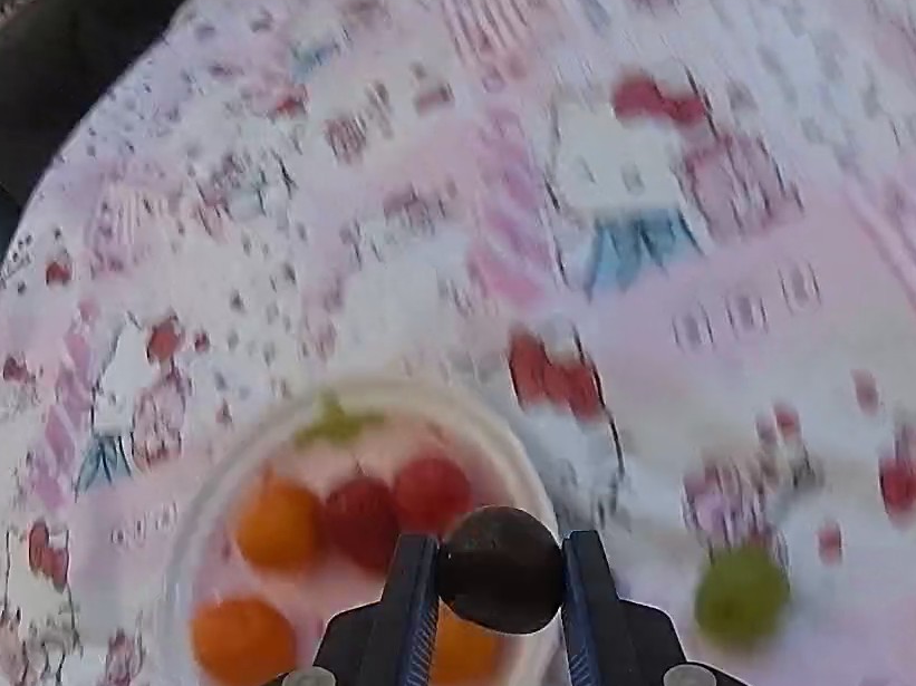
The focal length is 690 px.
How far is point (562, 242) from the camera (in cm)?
30.1
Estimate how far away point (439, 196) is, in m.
0.36
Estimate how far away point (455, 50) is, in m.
0.42
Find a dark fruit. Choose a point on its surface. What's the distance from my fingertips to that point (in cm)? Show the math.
Where the fingertips would meet: pixel (504, 569), depth ≈ 12.9 cm
Dark fruit: pixel (502, 570), depth ≈ 11.3 cm
Forward = object depth - fingertip depth = 11.3 - 12.9 = -1.6 cm
Right of the fingertips ≈ 0.0 cm
Down from the fingertips ≈ -0.4 cm
Distance = √(forward² + right² + down²) = √((-1.6)² + 0.0² + (-0.4)²) = 1.6 cm
